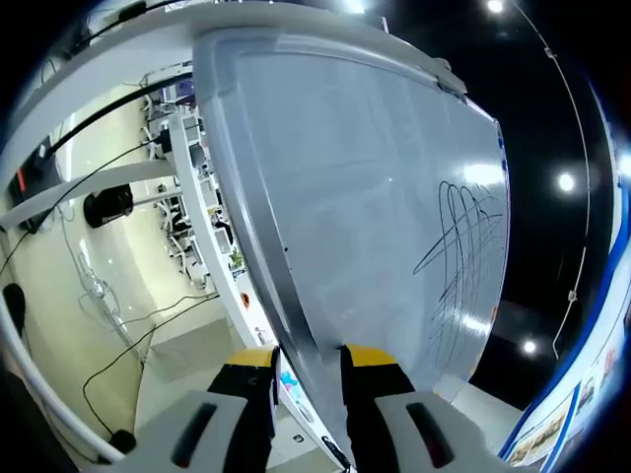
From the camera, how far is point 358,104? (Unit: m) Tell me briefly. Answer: Roughly 0.105 metres.
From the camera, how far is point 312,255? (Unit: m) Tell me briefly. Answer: Roughly 0.101 metres.
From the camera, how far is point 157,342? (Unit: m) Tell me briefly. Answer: Roughly 0.969 metres.
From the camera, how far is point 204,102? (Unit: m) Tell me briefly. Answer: Roughly 0.066 metres.
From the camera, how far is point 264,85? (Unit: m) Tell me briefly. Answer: Roughly 0.076 metres.
